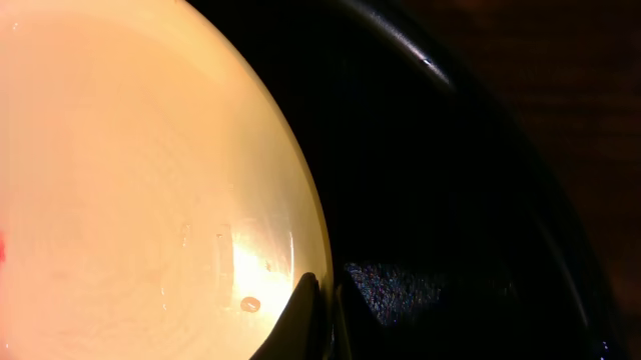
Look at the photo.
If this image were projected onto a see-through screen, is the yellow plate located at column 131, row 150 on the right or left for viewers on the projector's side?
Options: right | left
left

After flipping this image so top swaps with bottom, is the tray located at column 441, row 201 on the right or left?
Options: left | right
right

